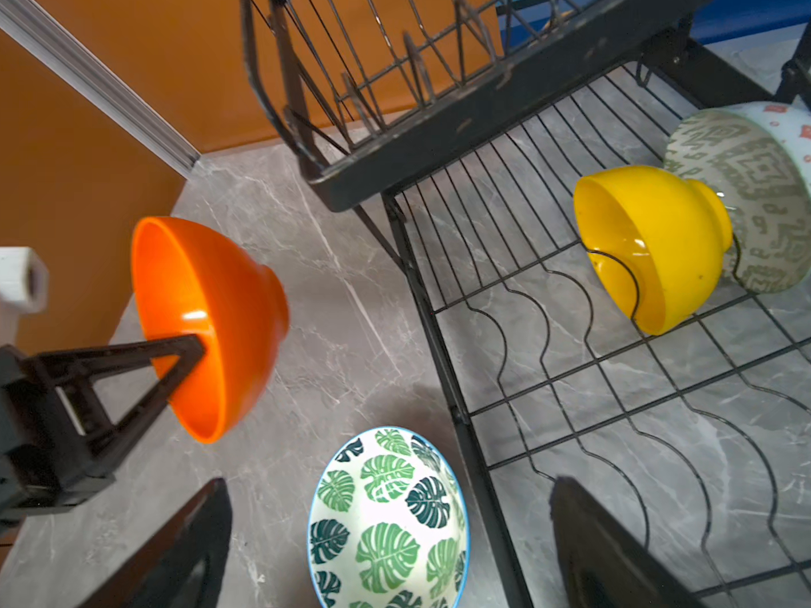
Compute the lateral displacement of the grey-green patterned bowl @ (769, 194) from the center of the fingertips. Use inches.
10.4 inches to the right
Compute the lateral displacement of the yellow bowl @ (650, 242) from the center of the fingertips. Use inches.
5.6 inches to the right
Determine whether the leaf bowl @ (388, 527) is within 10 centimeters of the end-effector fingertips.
nope
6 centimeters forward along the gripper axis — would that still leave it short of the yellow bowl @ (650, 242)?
yep
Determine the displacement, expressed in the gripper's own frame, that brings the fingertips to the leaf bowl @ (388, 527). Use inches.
0.2 inches to the left, 8.2 inches down, 5.0 inches forward
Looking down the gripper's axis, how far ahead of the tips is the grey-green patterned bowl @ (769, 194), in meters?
about 0.206 meters
